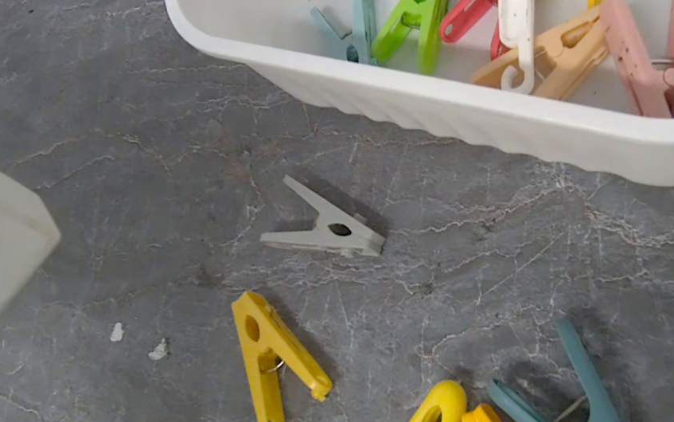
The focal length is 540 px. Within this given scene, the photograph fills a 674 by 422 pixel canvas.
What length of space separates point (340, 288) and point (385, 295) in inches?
0.84

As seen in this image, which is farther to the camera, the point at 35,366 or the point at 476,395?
the point at 35,366

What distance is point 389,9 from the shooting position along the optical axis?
0.256 m

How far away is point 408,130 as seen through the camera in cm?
23.5

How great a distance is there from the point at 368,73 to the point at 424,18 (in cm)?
7.6

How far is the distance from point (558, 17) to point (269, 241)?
0.148 metres

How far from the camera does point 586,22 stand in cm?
19.0

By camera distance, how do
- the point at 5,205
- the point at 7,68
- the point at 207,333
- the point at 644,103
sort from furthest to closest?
the point at 7,68
the point at 207,333
the point at 644,103
the point at 5,205

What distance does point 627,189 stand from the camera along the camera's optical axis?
17.8cm

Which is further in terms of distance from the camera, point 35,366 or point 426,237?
point 35,366

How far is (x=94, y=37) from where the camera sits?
375mm

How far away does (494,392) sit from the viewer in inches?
6.56

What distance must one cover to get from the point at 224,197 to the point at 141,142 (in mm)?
72

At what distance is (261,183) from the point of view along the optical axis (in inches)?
10.57

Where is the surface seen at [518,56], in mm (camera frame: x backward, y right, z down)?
(-195, 69, -54)

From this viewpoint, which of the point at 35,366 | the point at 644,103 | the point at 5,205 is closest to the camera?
the point at 5,205

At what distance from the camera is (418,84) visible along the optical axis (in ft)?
0.516

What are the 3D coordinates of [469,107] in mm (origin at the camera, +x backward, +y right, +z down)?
(-148, 38, -27)

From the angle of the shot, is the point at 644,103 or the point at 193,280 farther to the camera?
the point at 193,280

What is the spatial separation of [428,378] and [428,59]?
0.403 feet

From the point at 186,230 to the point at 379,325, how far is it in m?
0.117

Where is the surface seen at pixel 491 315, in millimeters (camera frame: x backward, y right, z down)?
(-191, 58, 36)

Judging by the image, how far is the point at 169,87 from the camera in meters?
0.324
